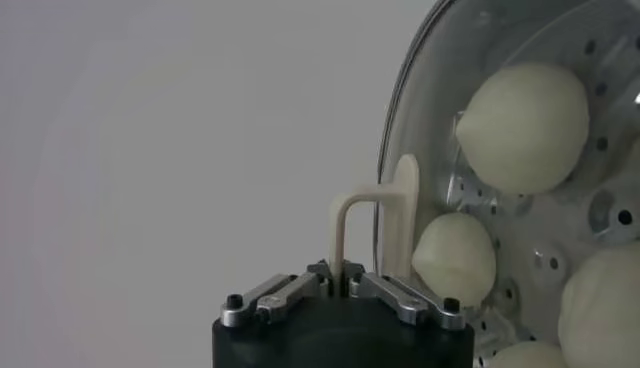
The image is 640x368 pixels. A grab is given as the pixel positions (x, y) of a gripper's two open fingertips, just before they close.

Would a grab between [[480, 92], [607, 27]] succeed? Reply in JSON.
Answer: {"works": false, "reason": "slips"}

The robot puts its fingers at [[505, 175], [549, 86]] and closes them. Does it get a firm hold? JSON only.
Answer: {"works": false, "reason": "too_narrow"}

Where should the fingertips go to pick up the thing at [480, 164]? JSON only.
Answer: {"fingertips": [[498, 195], [561, 57]]}

